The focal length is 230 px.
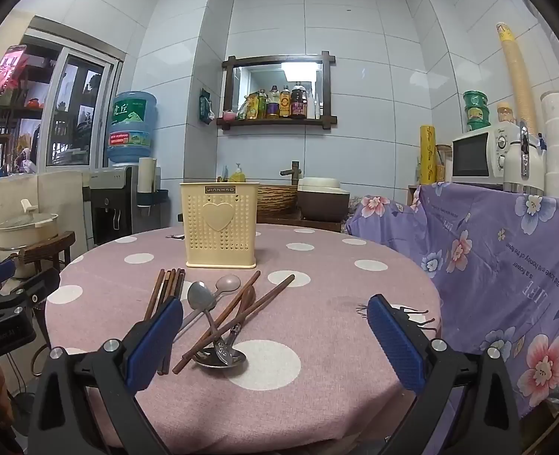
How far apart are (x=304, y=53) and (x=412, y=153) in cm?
99.3

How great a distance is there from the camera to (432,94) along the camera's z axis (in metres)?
1.10

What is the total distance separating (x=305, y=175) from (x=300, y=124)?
1.071ft

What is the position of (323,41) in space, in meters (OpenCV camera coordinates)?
(0.316, -1.306, 1.197)

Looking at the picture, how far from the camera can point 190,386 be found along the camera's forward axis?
5.57 inches

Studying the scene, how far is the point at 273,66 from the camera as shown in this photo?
1301 mm

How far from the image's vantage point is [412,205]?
108.6 cm

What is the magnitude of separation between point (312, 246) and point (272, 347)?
393 millimetres

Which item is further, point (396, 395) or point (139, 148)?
point (139, 148)

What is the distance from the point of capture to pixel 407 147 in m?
1.26

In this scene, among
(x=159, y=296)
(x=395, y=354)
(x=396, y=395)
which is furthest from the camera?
(x=159, y=296)

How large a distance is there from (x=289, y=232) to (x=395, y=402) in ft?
2.00

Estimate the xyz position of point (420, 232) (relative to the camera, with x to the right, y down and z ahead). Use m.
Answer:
(0.642, 0.021, 0.906)

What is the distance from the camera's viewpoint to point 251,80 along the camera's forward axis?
1352 mm

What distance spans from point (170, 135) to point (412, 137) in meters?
1.48

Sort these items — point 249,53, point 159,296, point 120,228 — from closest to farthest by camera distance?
point 159,296 < point 120,228 < point 249,53

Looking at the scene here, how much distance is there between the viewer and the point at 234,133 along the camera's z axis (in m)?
1.43

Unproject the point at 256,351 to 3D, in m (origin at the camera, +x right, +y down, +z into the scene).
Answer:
(-0.022, 0.118, 0.197)

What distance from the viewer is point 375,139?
4.230 ft

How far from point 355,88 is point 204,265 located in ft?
4.70

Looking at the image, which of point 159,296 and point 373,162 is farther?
point 373,162

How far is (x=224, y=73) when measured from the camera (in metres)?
1.34
